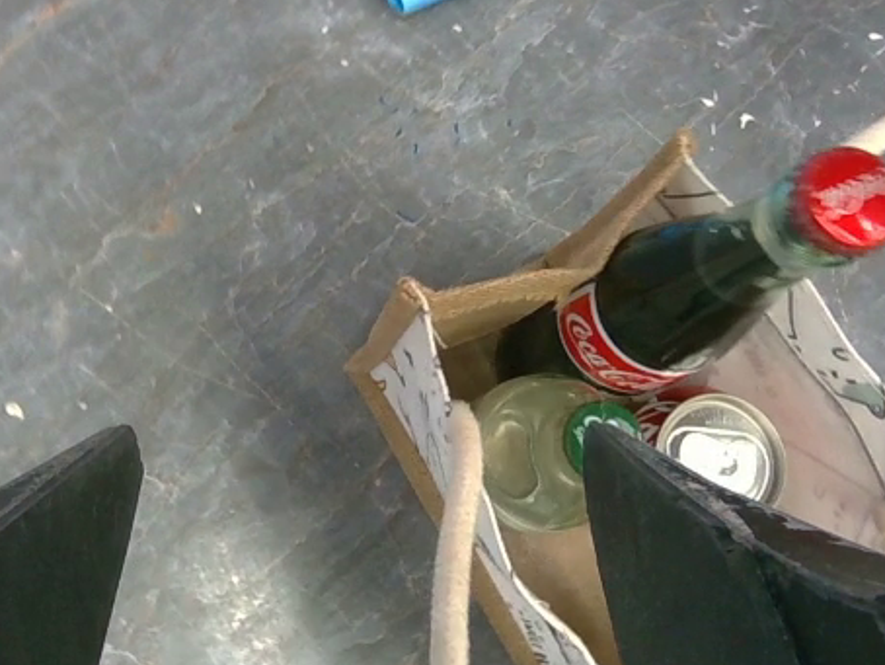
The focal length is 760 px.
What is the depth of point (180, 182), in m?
0.425
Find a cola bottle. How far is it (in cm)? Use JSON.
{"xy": [669, 291], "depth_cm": 24.2}
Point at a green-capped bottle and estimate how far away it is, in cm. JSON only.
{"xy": [542, 447], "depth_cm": 26.3}
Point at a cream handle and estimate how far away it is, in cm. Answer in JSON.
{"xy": [459, 652], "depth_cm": 18.6}
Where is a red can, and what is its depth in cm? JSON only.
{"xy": [722, 447], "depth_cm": 29.9}
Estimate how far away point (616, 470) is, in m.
0.125
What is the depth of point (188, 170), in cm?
42.7
